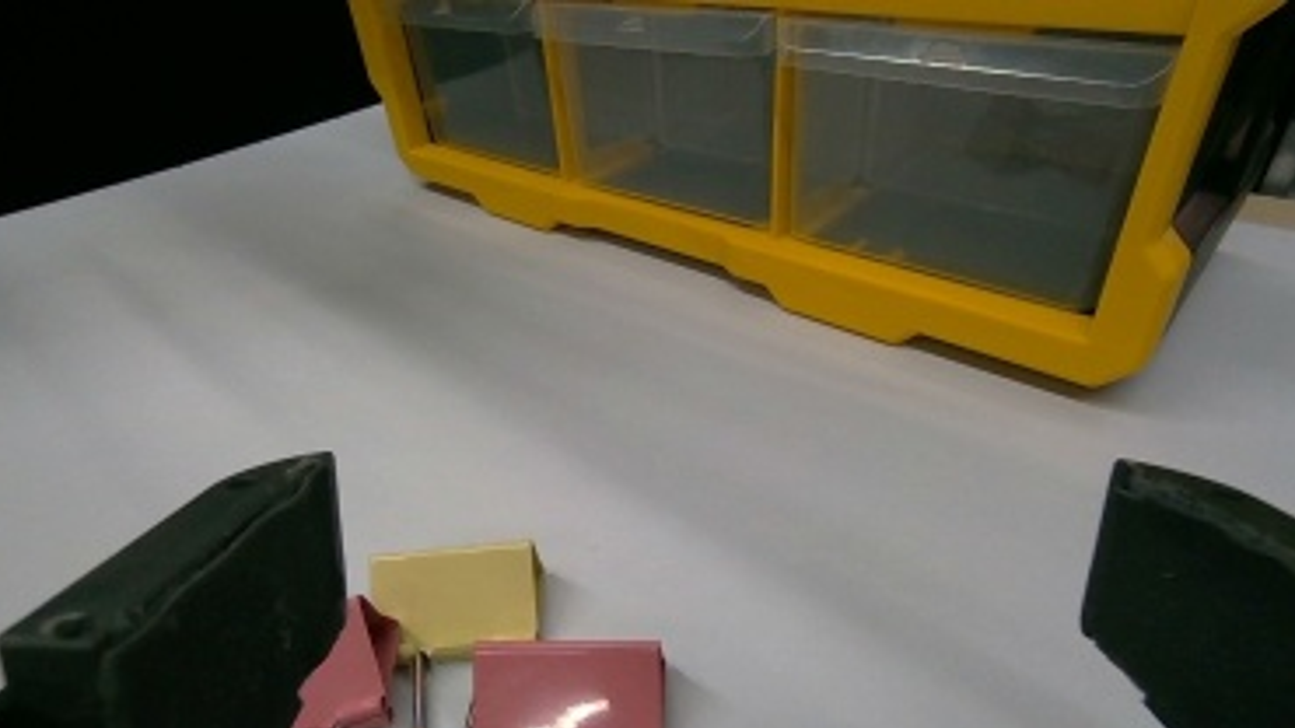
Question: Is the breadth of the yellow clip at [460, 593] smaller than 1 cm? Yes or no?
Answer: No

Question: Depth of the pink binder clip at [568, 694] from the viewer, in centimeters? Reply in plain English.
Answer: The pink binder clip at [568, 694] appears at a camera distance of 16.5 cm.

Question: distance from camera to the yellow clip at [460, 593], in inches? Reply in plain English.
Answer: Measured from the camera, the yellow clip at [460, 593] is 7.4 in away.

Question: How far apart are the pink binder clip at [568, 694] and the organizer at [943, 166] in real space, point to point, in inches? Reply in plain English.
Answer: Taking depth into account, the pink binder clip at [568, 694] and the organizer at [943, 166] are 7.9 in apart.

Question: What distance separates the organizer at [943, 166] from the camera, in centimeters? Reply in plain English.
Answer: In this image, the depth of the organizer at [943, 166] is roughly 24.9 cm.

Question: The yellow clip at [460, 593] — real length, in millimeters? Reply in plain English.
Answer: At full length, the yellow clip at [460, 593] measures close to 38 mm.

